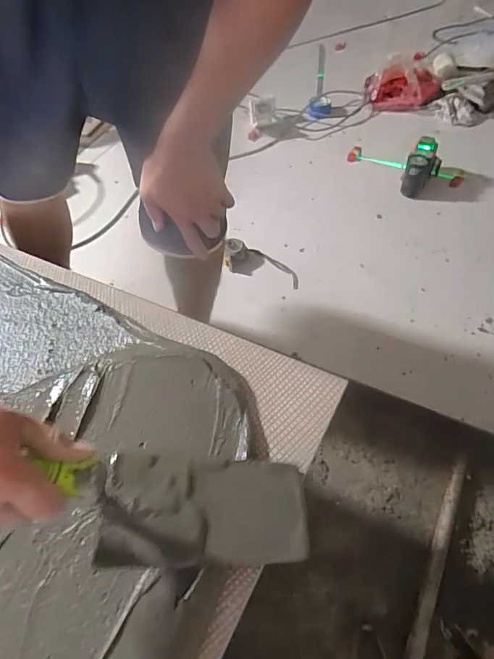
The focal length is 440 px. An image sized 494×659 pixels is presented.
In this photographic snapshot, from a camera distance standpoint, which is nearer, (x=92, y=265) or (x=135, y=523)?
(x=135, y=523)

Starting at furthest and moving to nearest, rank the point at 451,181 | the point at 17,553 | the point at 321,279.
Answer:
the point at 451,181
the point at 321,279
the point at 17,553

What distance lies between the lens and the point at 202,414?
1.527 feet

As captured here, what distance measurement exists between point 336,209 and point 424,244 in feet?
0.835

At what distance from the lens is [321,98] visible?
1.468 metres

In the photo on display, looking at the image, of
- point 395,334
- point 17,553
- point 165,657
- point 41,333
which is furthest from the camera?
point 395,334

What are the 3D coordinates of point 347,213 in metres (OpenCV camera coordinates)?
(0.269, -0.310, 1.176)

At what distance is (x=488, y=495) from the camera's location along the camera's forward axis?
78.5 cm

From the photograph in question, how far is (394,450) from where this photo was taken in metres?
0.831

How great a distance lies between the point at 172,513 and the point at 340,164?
1.183 meters

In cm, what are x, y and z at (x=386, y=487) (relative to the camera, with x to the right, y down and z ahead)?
(25.5, 28.8, 80.1)

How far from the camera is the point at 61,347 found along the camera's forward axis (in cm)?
54.2

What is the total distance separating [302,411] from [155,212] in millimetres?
333

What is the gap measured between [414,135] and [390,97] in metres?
0.164

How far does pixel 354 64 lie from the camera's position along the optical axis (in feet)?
7.489

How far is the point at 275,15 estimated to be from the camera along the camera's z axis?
1.344 ft

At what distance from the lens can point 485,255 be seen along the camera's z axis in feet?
3.396

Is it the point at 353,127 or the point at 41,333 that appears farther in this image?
the point at 353,127

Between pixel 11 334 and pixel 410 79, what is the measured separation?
1402 mm

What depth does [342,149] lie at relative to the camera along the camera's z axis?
1.342 m

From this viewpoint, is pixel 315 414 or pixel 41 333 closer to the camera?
pixel 315 414

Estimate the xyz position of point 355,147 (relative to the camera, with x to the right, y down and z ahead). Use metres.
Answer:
(0.331, -0.556, 1.338)

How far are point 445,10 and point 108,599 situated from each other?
101.25 inches
